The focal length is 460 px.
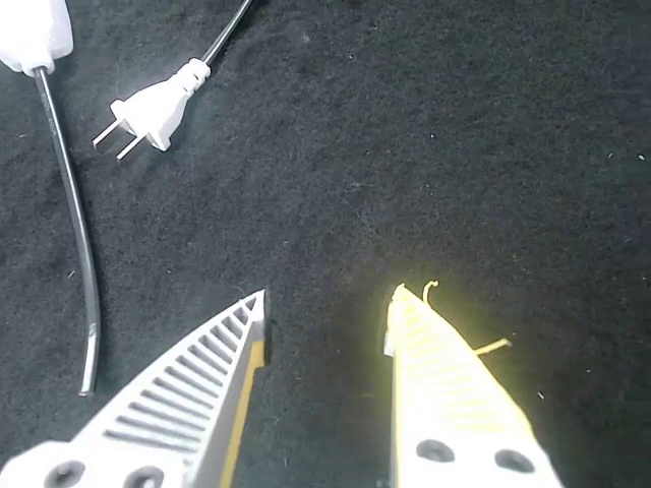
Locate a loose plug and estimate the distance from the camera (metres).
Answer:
[154, 107], 0.177 metres

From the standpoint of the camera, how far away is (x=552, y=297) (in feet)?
0.502

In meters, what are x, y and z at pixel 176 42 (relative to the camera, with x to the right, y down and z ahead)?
(-0.058, -0.083, 0.198)

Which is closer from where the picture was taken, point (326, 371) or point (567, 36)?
point (326, 371)

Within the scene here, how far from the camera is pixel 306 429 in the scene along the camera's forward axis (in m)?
0.147

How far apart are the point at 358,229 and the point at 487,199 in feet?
0.154

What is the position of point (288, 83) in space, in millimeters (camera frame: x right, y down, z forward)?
(-10, -62, 187)

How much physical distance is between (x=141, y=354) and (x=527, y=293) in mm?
132

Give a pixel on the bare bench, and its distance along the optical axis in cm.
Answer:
(458, 153), 17.1 cm

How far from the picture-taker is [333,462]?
144 mm

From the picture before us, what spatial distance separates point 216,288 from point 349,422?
0.064 metres

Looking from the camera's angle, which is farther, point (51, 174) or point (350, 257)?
point (51, 174)

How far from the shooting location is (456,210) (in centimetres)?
16.5

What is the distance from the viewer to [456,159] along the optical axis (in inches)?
6.72

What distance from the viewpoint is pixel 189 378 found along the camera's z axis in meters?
0.093

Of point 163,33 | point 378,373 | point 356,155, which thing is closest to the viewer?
point 378,373

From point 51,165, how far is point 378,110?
132 mm

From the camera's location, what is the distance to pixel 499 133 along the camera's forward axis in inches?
6.78

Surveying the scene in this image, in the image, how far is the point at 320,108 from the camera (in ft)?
0.599
